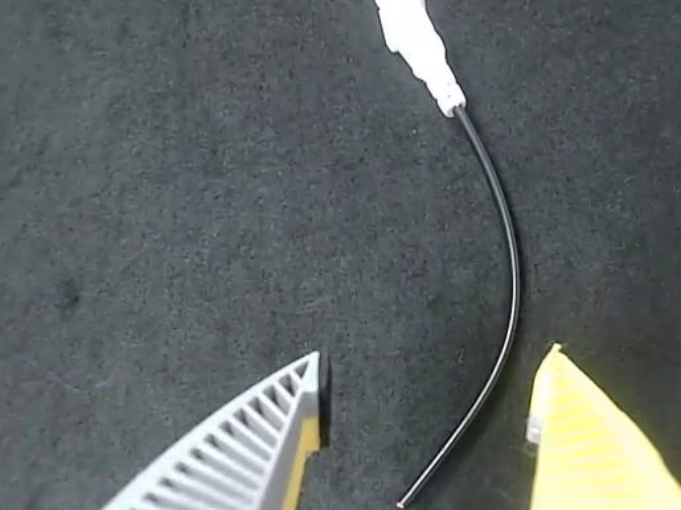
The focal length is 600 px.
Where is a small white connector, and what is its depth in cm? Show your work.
Pixel: (410, 33)
Edges: (392, 51), (436, 33)
Size in pixels = sqrt((436 - 392)^2 + (51 - 33)^2) = 48 px
True size: about 1.5 cm
Depth = focal length * true size / size in pixels = 600 * 1.5 / 48 = 18.8 cm
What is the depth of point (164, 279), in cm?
18.9
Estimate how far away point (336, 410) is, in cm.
17.0
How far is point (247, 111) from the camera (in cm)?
20.1
